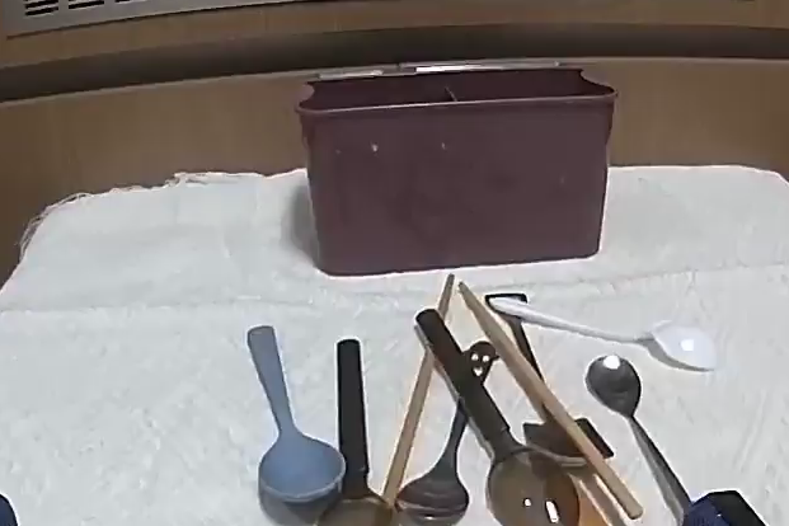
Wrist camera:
For the dark purple utensil holder located at 480,165, the width is 17.8 centimeters.
The dark purple utensil holder located at 480,165 is at a depth of 44.5 centimeters.
From the camera's viewpoint, the farther of the metal spoon located at 530,492 and the white spoon located at 671,343 is the white spoon.
The image puts the blue spoon located at 304,469 at a depth of 30.2 centimeters.
